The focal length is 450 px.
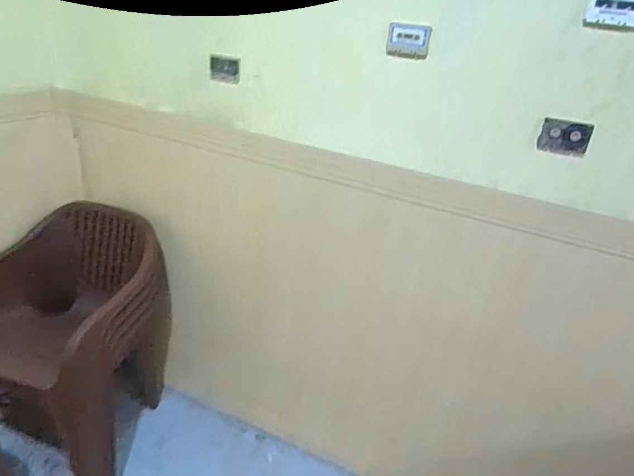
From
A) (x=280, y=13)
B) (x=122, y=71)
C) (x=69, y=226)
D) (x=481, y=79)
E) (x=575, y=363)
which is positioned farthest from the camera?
(x=69, y=226)

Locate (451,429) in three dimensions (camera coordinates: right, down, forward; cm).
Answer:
(46.1, 65.6, 152.2)

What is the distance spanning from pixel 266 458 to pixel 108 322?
787 millimetres

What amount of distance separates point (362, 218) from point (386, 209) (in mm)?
85

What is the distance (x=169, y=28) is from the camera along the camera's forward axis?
1.356 m

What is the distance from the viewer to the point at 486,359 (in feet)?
4.712

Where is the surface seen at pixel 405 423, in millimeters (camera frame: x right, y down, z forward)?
(322, 674, 1613)

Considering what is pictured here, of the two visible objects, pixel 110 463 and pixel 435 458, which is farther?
pixel 435 458

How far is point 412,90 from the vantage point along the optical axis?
1.146m

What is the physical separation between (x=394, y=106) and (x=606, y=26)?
0.474m

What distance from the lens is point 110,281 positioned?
5.744 ft

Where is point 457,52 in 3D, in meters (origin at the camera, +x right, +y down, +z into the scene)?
(0.331, -0.437, 1.067)

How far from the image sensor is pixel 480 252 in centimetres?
124.6

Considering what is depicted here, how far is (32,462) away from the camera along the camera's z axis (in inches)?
64.33

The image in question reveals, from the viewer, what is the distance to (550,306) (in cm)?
129.8

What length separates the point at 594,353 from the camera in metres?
1.306

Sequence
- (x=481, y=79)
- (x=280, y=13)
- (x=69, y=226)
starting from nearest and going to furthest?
1. (x=481, y=79)
2. (x=280, y=13)
3. (x=69, y=226)

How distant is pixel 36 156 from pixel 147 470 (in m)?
1.213

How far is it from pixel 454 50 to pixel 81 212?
1.365 metres

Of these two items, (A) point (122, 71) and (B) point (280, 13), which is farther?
(A) point (122, 71)

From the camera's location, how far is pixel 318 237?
4.756 ft

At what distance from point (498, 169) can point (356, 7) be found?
0.531 meters

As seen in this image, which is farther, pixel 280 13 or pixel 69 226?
pixel 69 226
